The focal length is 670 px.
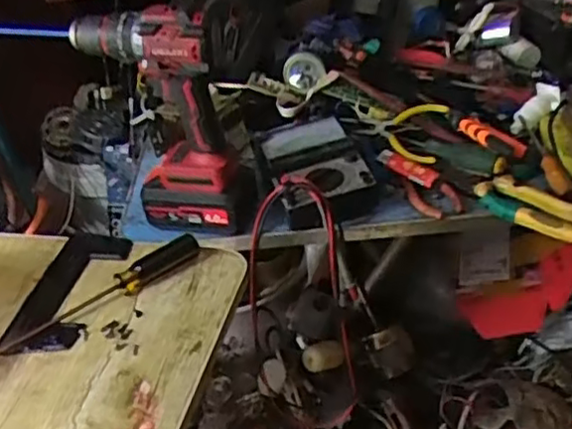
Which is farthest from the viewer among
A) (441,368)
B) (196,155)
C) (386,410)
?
(441,368)

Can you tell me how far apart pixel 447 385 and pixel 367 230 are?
0.33 meters

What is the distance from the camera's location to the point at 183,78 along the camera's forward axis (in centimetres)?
69.0

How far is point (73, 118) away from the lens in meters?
1.22

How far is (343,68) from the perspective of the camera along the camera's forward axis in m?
0.99

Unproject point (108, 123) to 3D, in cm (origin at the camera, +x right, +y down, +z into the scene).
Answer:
(-31.7, -16.2, 120.6)

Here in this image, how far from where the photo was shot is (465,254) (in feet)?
3.37

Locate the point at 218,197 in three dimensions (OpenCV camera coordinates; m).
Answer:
(-0.076, -0.020, 0.761)

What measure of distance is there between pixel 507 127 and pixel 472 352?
0.38 meters

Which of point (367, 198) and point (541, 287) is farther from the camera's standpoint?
point (541, 287)

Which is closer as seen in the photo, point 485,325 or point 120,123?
point 485,325

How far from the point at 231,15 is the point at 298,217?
46.0cm

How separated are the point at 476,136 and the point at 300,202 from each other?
24.4cm

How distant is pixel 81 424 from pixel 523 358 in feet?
2.42

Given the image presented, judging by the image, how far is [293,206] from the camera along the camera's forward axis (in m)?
0.75

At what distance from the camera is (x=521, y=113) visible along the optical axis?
904 millimetres

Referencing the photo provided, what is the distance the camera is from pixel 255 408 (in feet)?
3.22

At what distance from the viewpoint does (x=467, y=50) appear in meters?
1.09

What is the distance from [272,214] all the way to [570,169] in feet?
1.18

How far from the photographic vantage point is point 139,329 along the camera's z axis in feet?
2.15

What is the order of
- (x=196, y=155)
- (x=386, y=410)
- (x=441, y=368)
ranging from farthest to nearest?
(x=441, y=368)
(x=386, y=410)
(x=196, y=155)

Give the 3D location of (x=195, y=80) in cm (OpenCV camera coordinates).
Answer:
(-9.2, -13.6, 68.6)
